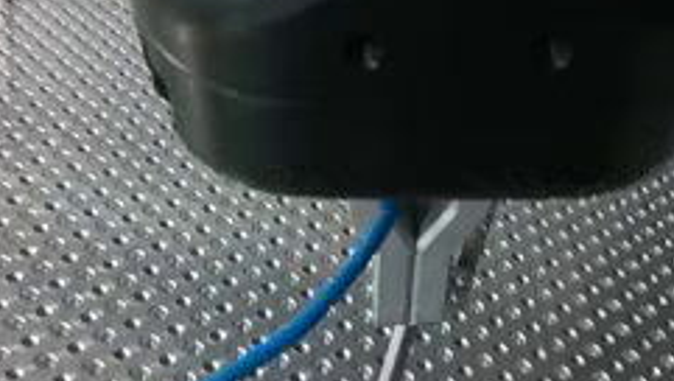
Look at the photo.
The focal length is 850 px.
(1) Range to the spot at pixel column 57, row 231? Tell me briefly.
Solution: 44.1 centimeters.
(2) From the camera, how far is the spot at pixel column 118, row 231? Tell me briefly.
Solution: Close to 44.9 centimeters.
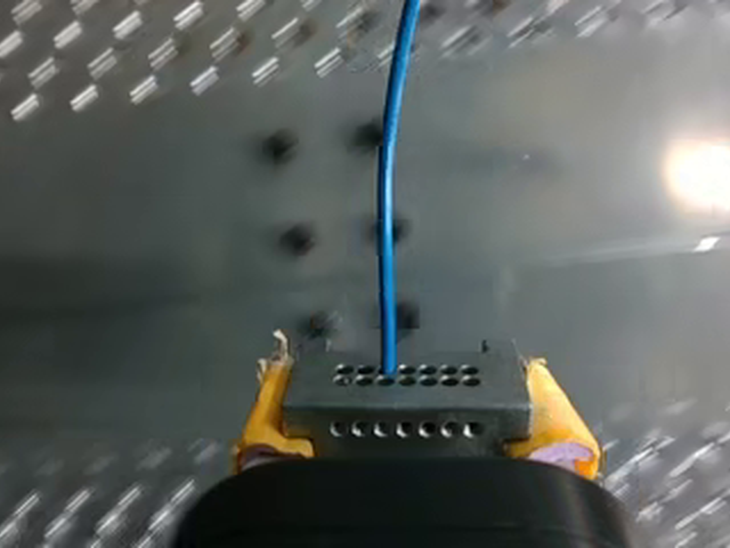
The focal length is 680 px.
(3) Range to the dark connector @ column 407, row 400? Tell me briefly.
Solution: 11.0 centimeters.
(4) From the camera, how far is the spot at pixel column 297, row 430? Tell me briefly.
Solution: Close to 11.1 centimeters.
